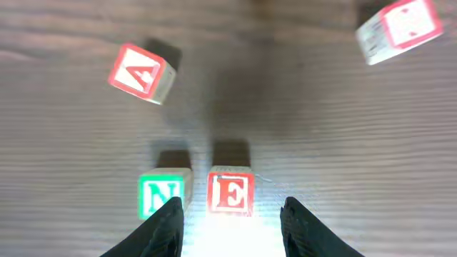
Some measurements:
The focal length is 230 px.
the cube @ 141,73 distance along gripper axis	80 millimeters
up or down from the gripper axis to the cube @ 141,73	up
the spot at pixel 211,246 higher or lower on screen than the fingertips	lower
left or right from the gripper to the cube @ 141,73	left
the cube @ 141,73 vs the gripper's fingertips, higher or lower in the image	higher
